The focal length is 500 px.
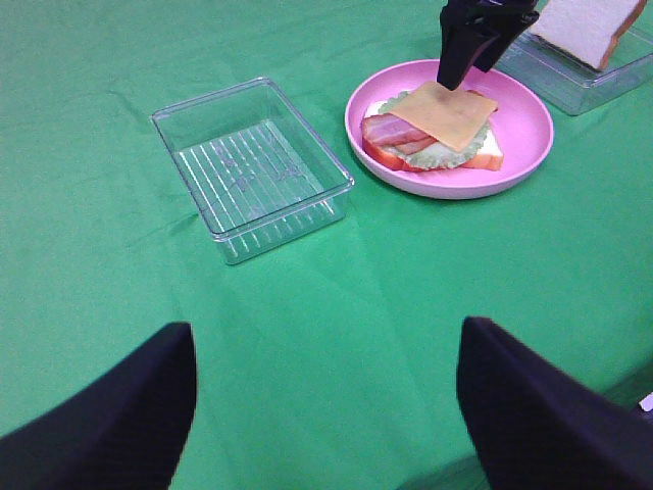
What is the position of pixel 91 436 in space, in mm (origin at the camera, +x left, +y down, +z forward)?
(33, 30, 72)

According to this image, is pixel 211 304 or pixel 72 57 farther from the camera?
pixel 72 57

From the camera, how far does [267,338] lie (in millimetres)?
397

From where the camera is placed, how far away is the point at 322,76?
2.077ft

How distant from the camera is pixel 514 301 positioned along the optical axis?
0.414 metres

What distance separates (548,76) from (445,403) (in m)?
0.405

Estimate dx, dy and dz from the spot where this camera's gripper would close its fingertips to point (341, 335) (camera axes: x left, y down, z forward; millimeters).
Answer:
(-13, 57, 276)

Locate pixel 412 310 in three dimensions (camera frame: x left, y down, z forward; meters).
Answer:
(-0.072, 0.072, 0.410)

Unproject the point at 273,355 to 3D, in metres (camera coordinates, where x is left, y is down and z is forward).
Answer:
(0.039, 0.102, 0.387)

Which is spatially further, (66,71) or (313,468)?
(66,71)

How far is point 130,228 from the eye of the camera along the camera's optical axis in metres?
0.475

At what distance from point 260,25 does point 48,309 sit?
0.483 meters

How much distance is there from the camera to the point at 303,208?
0.426 metres

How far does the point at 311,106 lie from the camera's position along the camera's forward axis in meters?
0.593

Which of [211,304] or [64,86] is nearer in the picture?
[211,304]

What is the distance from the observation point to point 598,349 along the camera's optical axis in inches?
15.16

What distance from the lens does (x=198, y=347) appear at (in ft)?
1.289

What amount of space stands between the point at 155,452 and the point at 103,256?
1.298 ft

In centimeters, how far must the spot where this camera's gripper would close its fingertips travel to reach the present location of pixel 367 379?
26.8

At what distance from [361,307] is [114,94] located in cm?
41.7

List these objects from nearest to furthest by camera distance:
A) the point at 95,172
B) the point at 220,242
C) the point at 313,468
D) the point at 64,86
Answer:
the point at 313,468 → the point at 220,242 → the point at 95,172 → the point at 64,86

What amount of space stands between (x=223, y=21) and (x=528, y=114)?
1.453 ft

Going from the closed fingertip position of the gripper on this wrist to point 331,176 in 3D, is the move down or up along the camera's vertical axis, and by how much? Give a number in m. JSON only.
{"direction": "up", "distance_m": 0.076}

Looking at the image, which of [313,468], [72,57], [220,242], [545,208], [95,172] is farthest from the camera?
[72,57]

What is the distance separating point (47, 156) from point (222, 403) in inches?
13.81

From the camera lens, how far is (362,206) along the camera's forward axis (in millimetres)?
486

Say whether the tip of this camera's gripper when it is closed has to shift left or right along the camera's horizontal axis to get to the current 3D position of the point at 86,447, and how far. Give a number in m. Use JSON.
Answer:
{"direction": "left", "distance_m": 0.032}
